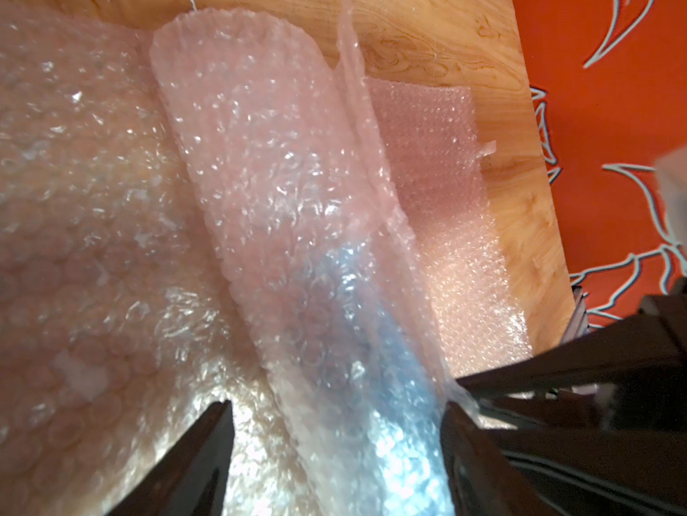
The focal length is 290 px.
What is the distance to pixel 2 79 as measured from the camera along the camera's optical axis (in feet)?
0.302

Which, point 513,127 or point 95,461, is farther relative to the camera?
point 513,127

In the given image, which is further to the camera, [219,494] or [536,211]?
[536,211]

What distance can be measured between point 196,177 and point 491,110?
37.5 centimetres

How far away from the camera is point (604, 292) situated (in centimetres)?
56.2

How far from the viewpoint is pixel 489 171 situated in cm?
34.4

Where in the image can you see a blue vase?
[372,314]

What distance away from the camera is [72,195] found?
0.333 ft

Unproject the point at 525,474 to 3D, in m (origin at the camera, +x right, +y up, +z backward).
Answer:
(0.069, -0.076, -0.114)

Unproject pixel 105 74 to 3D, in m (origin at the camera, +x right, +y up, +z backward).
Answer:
(-0.092, 0.067, -0.110)

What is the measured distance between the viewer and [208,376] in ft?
0.415

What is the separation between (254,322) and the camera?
139mm

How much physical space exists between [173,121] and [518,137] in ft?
1.487

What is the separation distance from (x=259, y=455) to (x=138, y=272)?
94mm

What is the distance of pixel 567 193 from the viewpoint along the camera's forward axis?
563mm

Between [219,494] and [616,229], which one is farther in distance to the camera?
[616,229]

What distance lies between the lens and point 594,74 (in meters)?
0.493

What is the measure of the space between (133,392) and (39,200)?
70 millimetres
